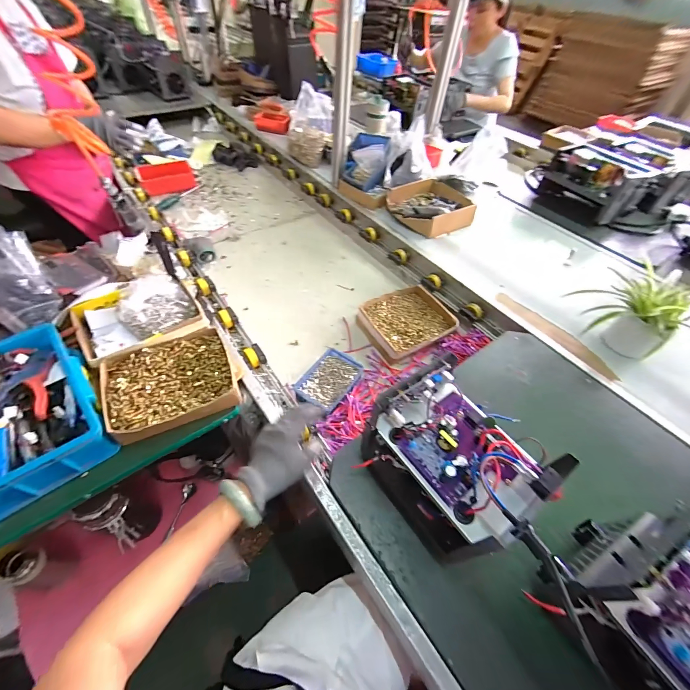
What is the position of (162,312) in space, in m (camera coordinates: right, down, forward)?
(-0.386, -0.070, 0.670)

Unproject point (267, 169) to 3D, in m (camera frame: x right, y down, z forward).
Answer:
(-0.337, -0.765, 1.385)

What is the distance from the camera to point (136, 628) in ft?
1.014

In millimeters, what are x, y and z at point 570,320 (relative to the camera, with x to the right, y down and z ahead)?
(561, -60, 789)

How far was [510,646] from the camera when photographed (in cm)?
40.8

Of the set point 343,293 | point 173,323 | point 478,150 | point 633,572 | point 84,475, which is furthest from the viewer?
point 478,150

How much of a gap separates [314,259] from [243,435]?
62.8 cm

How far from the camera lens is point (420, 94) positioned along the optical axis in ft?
4.984

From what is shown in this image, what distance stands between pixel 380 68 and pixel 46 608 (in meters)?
3.002

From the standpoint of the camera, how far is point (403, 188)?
3.562 feet

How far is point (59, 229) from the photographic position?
1.382 m

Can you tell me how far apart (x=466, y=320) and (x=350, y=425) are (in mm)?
436

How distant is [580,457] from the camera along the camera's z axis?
63.0 cm

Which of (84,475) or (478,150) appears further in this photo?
(478,150)

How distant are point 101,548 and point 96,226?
0.982 metres

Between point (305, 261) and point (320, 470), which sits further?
point (305, 261)

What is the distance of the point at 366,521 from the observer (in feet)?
1.634

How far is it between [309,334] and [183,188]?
90.5 cm

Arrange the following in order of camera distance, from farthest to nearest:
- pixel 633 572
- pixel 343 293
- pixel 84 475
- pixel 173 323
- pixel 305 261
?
pixel 305 261
pixel 343 293
pixel 173 323
pixel 84 475
pixel 633 572

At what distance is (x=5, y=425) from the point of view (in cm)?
46.7

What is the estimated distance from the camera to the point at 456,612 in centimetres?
44.0

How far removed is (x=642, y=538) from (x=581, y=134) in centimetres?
190.0
